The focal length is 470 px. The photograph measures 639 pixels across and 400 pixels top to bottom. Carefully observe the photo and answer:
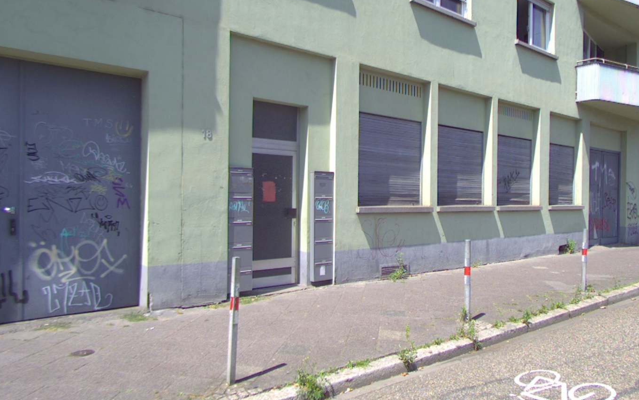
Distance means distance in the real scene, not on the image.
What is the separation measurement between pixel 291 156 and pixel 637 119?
42.8 feet

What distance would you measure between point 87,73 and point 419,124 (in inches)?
222

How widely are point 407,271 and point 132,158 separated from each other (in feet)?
16.2

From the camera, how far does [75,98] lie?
18.3 ft

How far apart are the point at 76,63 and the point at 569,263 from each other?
31.8 ft

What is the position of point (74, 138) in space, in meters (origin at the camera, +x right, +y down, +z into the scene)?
(-2.81, -0.69, 5.58)

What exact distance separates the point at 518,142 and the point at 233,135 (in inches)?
292

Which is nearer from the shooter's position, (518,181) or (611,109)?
(518,181)

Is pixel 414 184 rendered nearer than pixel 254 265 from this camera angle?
No

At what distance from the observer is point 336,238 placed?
7.43 m

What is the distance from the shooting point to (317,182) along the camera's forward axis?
7238 millimetres

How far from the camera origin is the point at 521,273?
27.9 feet

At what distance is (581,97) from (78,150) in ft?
39.3

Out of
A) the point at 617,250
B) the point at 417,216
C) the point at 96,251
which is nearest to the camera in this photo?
the point at 96,251

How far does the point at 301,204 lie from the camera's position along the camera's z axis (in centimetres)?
743

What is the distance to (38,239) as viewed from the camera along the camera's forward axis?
5.37m

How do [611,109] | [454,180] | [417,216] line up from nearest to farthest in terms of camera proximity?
[417,216], [454,180], [611,109]

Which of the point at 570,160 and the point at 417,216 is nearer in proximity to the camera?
the point at 417,216

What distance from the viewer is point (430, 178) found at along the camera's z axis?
345 inches

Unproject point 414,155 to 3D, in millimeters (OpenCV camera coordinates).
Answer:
(1825, -818, 8769)

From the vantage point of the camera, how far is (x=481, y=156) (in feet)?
32.7

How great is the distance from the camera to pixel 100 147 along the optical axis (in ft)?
18.8

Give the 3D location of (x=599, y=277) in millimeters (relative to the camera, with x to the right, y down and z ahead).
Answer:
(5039, 1349, 8065)
